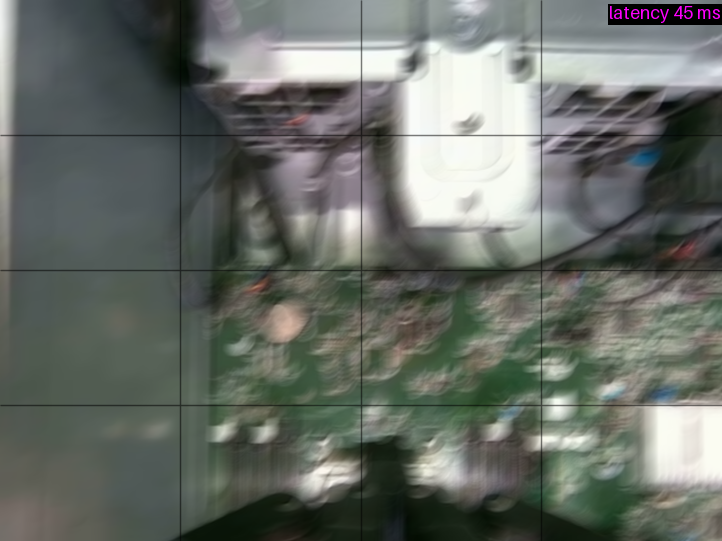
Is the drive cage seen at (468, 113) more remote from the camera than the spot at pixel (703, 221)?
No.
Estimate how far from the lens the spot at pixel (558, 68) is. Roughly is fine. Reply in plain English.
The estimated depth of the spot at pixel (558, 68) from the camera is 6 inches.
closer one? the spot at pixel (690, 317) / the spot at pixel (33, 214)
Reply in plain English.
For the spot at pixel (690, 317) versus the spot at pixel (33, 214), closer to the camera is the spot at pixel (33, 214).
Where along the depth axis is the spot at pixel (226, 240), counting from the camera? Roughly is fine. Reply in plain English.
The spot at pixel (226, 240) has a depth from the camera of 10 inches.
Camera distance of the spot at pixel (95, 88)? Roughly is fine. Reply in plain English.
The spot at pixel (95, 88) is at a depth of 5 inches.
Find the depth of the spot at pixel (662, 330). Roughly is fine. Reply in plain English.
Relative to the camera, the spot at pixel (662, 330) sits at a depth of 9 inches.
